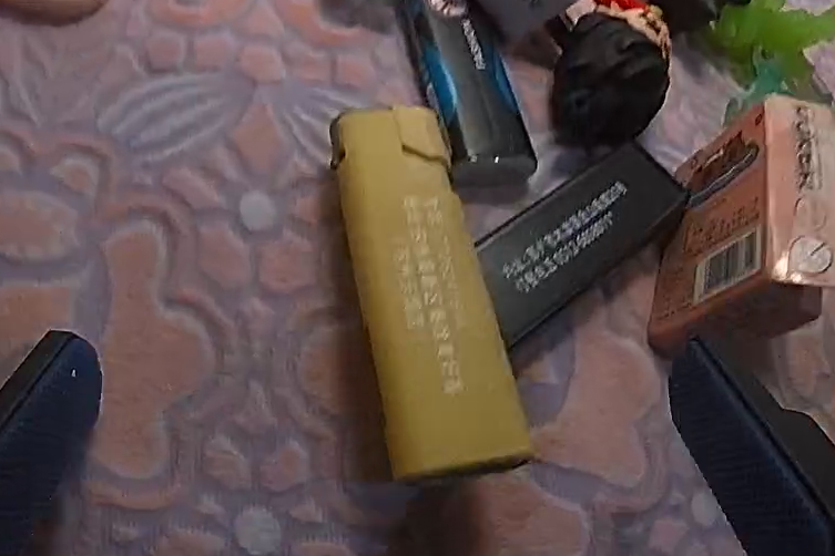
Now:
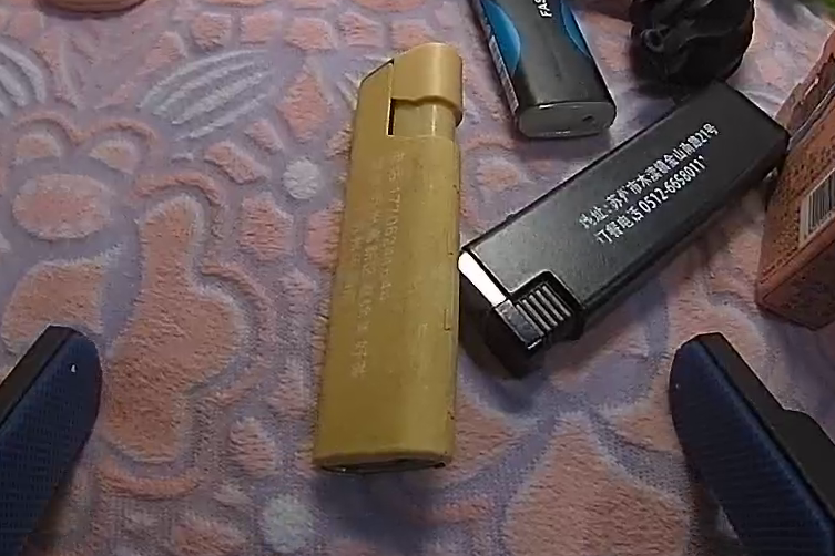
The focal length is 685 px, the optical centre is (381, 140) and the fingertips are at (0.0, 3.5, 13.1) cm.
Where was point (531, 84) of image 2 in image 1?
[465, 135]
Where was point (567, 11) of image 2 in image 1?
[498, 60]
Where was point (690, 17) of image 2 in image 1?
[613, 84]
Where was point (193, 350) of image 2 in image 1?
[165, 371]
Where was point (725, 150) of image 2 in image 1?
[632, 208]
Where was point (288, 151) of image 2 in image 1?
[242, 182]
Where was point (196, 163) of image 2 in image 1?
[156, 188]
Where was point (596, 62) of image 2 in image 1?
[521, 113]
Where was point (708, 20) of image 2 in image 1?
[628, 88]
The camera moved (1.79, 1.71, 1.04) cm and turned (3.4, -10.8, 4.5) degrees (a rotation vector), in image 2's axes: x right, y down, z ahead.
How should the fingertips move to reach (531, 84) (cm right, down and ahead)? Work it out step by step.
In image 1: (465, 135)
Lens distortion: small
With the camera's turn undone = (465, 135) rotated by (-3.4, 10.8, -4.5) degrees = (602, 164)
Shift in y = 164 - 84 = 80 px
Pixels from centre = 164 - 140 = 24 px
Depth = (focal length * move down - pixels from centre * move ahead) / shift = (685 * 1.71 - 24 * 1.04) / 80 = (1171.35 - 24.96) / 80 = 1146.39 / 80 = 14.3 cm
Right of the camera = (x - centre x) * depth / focal length = (531 - 381) * 14.3 / 685 = 3.1 cm
Down from the camera = (y - centre y) * depth / focal length = (84 - 140) * 14.3 / 685 = -1.2 cm
Offset = (right, down, depth) - fingertips = (3.1, -1.2, 14.3) - (0.0, 3.5, 13.1) = (3.1, -4.7, 1.2) cm
Between the fingers? no
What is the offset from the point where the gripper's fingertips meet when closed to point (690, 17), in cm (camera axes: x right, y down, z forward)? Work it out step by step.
In image 1: (613, 84)
Lens distortion: too large to triangulate
Depth ~ 13.9 cm
Right of the camera ~ 6.9 cm
Down from the camera ~ -2.7 cm
Offset = (right, down, depth) - fingertips = (6.9, -2.7, 13.9) - (0.0, 3.5, 13.1) = (6.9, -6.2, 0.8) cm
Between the fingers? no
